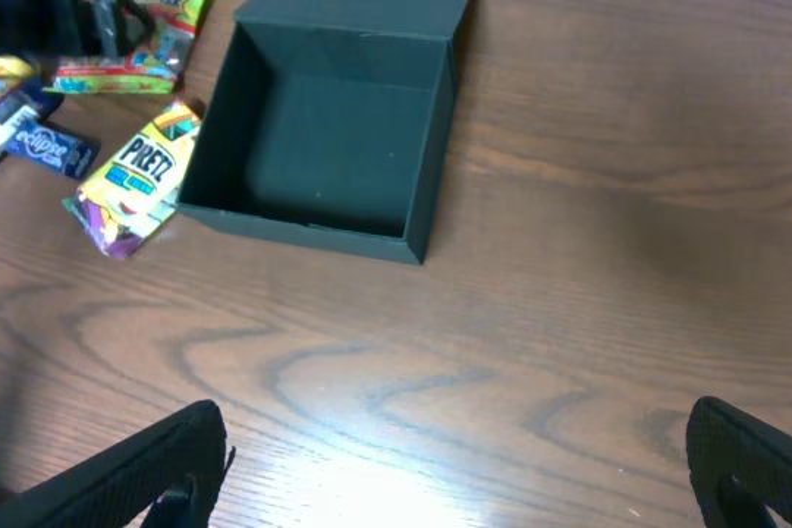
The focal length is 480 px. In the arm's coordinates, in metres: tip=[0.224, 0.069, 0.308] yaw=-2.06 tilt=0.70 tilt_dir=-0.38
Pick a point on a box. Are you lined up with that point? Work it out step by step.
Box: at (317, 162)
Where the gripper would land if it went straight down: (484, 403)
Error right in the image ~ -0.159 m
Error up in the image ~ 0.227 m
Image right, in the arm's axes = (cos(yaw), sin(yaw)) = (cos(-2.06), sin(-2.06)) = (-0.470, -0.883)
Image up, in the arm's axes = (-sin(yaw), cos(yaw)) = (0.883, -0.470)
Move = error right * image right + error up * image up = -0.159 * (-0.470, -0.883) + 0.227 * (0.883, -0.470) = (0.275, 0.034) m
Goal = tip + move = (0.224, 0.069) + (0.275, 0.034) = (0.499, 0.103) m
Distance to move = sqrt(0.275**2 + 0.034**2) = 0.277 m
Lined up (within 0.02 m)? 0.277 >= 0.02, so no
